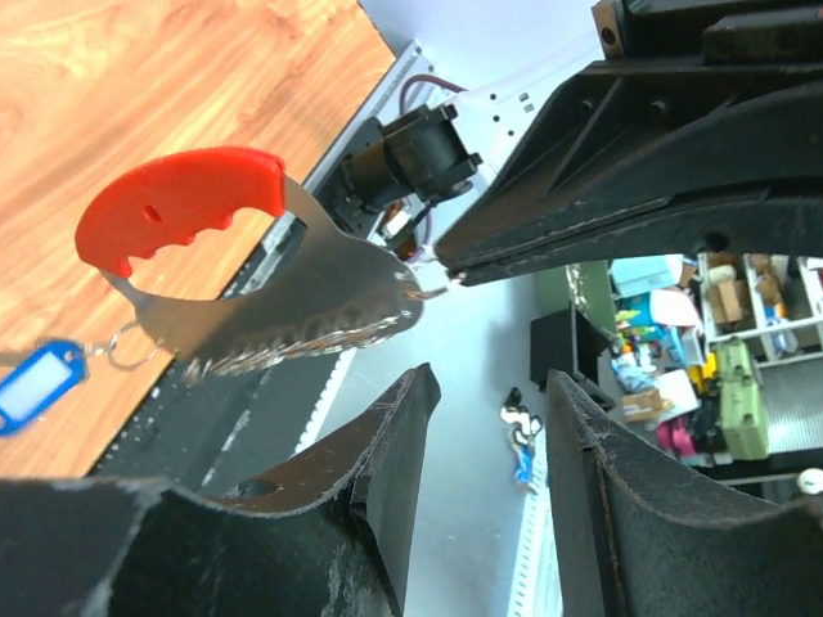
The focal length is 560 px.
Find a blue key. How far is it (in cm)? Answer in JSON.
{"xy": [25, 386], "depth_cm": 30.3}
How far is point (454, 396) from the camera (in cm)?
65.3
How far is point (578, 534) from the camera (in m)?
0.09
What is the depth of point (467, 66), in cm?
79.3
